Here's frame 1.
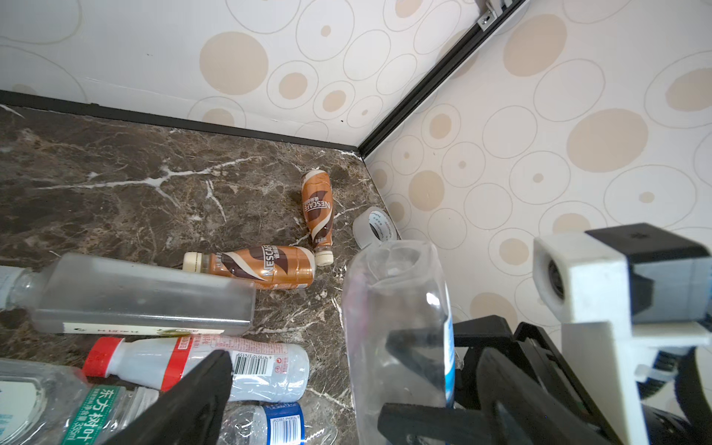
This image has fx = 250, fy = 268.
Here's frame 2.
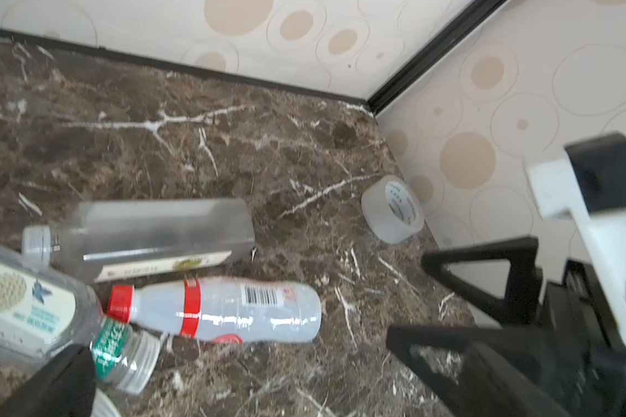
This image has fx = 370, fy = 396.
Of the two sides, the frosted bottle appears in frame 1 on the left.
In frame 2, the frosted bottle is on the left.
